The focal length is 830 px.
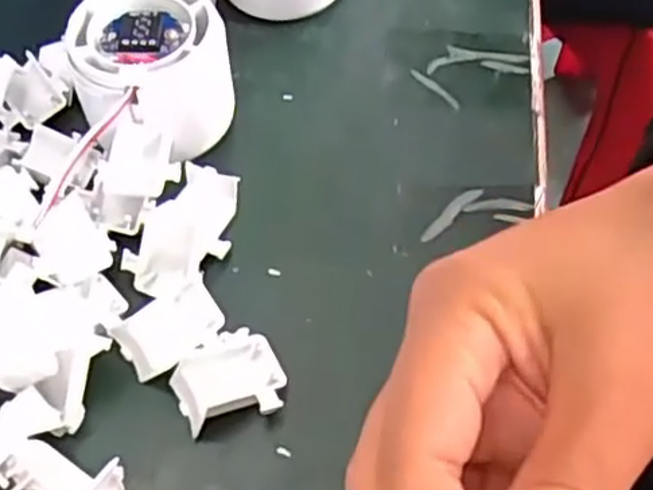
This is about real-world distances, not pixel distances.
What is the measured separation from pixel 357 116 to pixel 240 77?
0.05 m

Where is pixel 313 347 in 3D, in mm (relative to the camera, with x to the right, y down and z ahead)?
(-5, 34, 281)

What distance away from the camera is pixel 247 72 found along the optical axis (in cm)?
34.8

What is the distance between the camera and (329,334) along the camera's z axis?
283 mm

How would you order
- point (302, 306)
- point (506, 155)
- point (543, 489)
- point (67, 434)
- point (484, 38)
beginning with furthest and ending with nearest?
1. point (484, 38)
2. point (506, 155)
3. point (302, 306)
4. point (67, 434)
5. point (543, 489)

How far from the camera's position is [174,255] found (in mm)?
295

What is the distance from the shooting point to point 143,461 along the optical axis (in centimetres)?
26.1

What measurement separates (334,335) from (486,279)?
0.09 m

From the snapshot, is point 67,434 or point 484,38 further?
point 484,38

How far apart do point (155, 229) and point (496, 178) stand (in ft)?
0.42

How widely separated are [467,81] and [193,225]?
13.1cm

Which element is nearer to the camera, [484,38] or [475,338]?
[475,338]

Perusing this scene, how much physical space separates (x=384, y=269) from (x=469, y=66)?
0.11m

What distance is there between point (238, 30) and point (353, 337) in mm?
157

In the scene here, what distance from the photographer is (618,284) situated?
198 mm

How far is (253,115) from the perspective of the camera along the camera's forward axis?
336mm

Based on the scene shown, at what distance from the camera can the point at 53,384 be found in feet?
0.86

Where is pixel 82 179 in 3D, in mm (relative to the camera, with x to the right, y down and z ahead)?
(-93, -25, 311)

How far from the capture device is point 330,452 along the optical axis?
26.2 cm

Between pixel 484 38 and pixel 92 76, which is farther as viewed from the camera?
pixel 484 38

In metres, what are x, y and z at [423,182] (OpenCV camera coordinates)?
(0.036, -0.024, 0.314)

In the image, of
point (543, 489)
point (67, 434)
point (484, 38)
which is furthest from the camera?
point (484, 38)

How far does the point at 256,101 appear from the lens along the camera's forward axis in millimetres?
340
